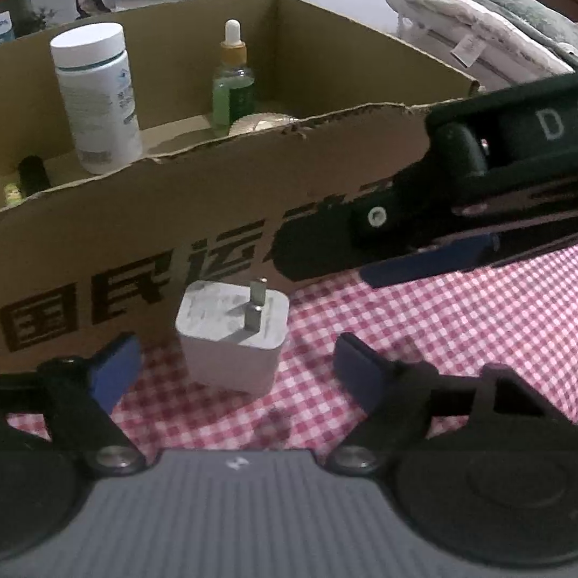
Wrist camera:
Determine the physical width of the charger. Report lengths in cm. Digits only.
4
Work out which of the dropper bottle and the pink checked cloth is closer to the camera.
pink checked cloth
